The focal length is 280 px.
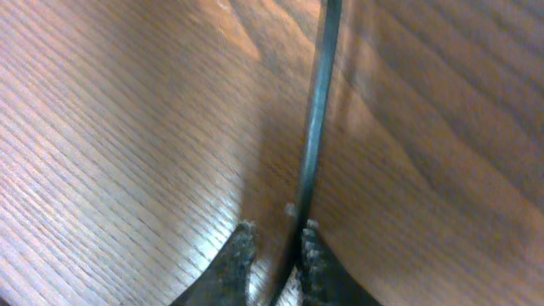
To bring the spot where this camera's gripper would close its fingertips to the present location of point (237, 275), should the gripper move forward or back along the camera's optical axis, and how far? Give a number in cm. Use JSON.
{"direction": "back", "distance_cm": 2.3}

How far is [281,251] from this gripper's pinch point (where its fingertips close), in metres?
0.013

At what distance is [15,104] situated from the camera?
0.386ft

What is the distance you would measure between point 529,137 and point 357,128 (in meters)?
0.060

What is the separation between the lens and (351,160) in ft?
0.340

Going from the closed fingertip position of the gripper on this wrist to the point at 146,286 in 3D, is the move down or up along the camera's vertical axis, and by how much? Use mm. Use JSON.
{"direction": "down", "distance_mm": 21}

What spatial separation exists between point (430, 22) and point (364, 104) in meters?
0.038

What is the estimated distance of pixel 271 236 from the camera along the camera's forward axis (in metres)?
0.107

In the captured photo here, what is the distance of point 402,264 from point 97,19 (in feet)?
0.512

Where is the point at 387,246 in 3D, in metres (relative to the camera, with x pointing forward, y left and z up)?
(0.102, -0.044, -0.036)

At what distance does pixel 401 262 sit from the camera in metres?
0.102

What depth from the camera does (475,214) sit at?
99 millimetres

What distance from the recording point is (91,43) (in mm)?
114

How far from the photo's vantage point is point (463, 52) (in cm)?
10.0

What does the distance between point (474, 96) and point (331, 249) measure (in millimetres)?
76

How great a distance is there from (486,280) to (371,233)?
0.044m

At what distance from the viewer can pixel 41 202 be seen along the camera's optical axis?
0.383ft

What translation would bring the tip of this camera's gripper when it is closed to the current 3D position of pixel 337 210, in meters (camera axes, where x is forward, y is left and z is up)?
(0.009, -0.026, 0.013)

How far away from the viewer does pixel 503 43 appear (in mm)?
98

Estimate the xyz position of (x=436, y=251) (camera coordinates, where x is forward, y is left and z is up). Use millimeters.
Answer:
(101, -62, -37)

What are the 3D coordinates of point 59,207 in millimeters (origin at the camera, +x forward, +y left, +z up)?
(116, 89, -24)

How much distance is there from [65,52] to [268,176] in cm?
10.1
